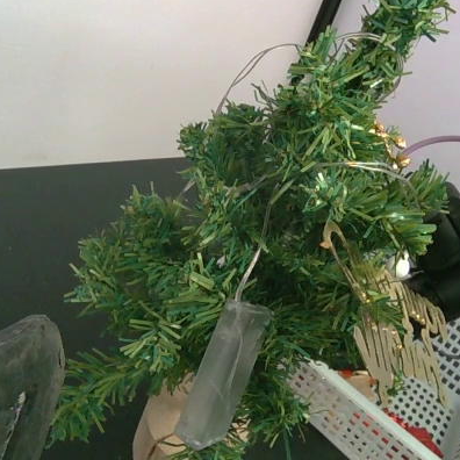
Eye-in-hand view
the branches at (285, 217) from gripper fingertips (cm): 16.3
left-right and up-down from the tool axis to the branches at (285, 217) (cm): 0.3 right, then 5.7 down
